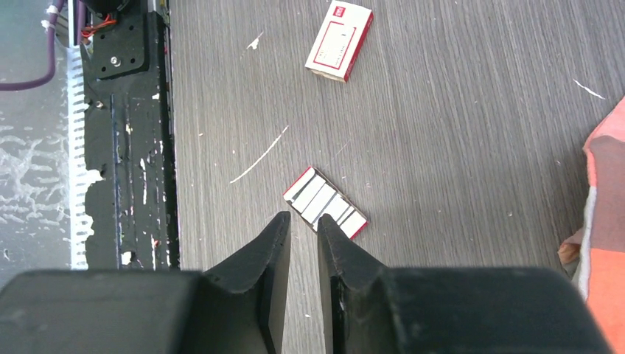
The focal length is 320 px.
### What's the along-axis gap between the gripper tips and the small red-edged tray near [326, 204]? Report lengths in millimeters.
82 mm

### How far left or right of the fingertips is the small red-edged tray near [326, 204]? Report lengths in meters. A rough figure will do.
0.02 m right

